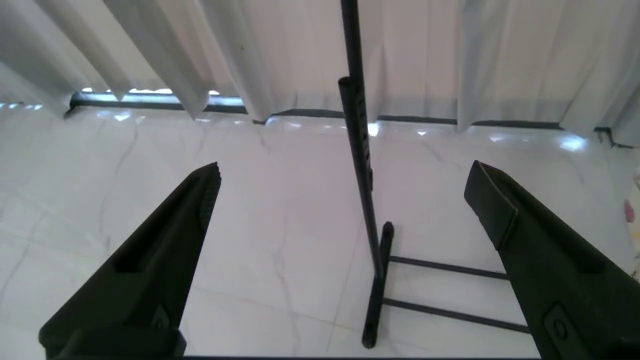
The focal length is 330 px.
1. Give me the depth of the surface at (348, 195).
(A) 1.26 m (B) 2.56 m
A
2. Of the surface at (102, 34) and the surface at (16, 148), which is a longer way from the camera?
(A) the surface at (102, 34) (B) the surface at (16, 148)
B
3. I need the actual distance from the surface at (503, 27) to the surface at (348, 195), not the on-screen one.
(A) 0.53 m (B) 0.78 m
B
